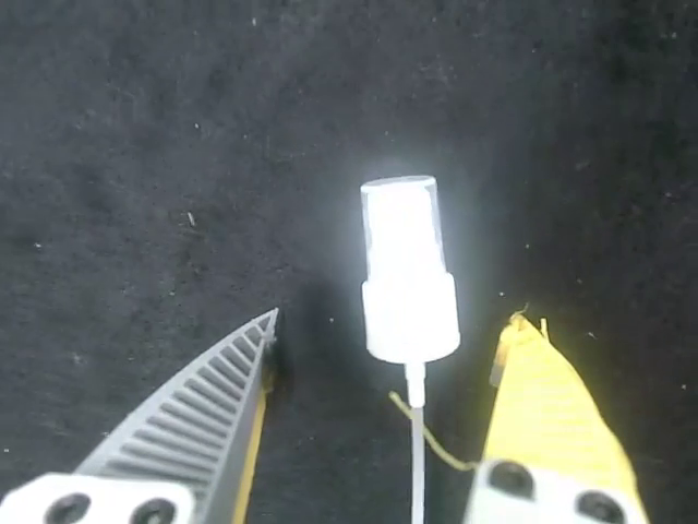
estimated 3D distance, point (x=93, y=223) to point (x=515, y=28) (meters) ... 0.111
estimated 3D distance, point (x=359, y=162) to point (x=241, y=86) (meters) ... 0.032
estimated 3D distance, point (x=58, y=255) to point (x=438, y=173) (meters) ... 0.099
